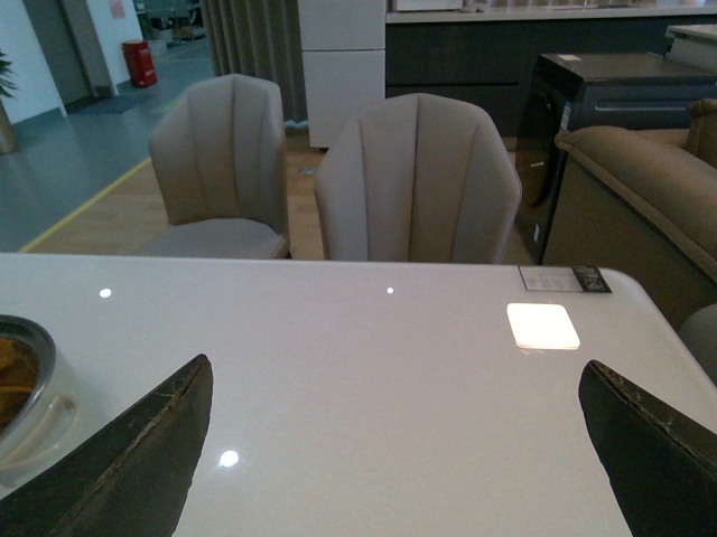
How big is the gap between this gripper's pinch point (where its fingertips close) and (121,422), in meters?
0.054

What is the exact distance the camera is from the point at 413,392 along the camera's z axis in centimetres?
56.3

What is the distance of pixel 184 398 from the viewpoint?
0.277 ft

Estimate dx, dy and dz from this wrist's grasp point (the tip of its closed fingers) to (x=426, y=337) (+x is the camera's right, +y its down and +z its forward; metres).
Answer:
(0.091, 0.070, 0.552)

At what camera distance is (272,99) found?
127.8cm

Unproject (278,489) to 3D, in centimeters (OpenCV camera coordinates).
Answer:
(-8.1, 21.8, 44.8)

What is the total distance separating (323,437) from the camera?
504 mm

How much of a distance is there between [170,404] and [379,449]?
1.469 ft

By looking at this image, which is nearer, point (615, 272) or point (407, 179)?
point (615, 272)

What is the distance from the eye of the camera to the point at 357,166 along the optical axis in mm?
1013

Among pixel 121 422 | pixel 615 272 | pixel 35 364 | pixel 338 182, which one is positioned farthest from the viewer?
pixel 338 182

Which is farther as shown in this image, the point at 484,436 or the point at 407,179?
the point at 407,179

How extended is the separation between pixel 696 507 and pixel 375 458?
44.4 cm

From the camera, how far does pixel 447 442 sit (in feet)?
1.635

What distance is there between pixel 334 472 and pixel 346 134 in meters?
0.745

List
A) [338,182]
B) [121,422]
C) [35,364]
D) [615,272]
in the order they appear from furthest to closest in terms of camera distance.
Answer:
[338,182], [615,272], [35,364], [121,422]

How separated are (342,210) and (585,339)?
57.7 centimetres

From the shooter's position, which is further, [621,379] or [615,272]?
[615,272]

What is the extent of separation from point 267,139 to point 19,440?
1.092 m

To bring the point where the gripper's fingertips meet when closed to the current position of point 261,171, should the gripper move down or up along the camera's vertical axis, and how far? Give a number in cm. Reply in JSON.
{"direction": "up", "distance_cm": 33.6}

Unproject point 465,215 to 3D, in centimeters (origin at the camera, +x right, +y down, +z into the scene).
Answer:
(24.8, -13.7, 104.0)

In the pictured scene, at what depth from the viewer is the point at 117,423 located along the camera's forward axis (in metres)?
0.076

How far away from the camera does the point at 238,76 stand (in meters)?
1.303

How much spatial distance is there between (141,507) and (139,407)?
0.054 ft

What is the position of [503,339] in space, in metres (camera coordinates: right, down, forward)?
(0.211, 0.096, 0.648)

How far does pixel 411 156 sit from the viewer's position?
102.6 cm

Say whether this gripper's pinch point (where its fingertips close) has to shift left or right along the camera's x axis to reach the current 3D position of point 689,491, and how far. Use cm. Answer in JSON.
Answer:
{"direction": "right", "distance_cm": 4.6}
